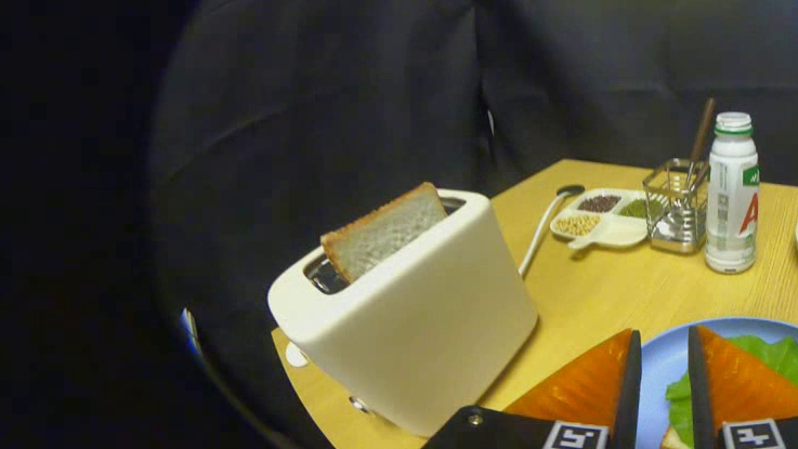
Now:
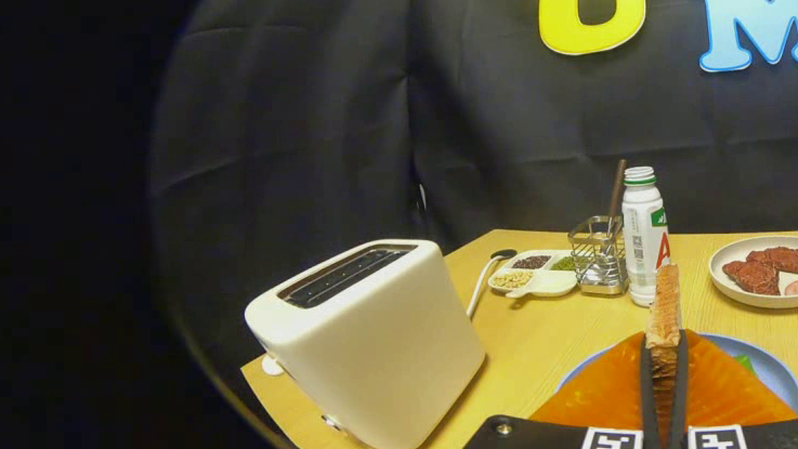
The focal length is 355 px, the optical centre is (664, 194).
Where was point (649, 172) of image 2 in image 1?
[744, 121]
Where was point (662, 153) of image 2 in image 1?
[753, 92]
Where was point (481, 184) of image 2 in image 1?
[552, 113]
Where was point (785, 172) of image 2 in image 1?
out of view
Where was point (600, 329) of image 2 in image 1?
[668, 293]
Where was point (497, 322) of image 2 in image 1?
[554, 277]
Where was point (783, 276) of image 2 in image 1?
out of view
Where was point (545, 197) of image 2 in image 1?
[621, 132]
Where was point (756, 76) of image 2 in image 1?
out of view
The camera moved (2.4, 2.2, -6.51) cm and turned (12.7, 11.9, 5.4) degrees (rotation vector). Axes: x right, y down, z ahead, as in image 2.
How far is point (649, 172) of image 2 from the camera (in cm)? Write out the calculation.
Match in image 1: (744, 121)
Lens distortion: too large to triangulate
Depth by eye ≈ 44.6 cm
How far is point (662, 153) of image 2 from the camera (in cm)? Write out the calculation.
Match in image 1: (753, 92)
Lens distortion: too large to triangulate
Depth by eye ≈ 78.8 cm
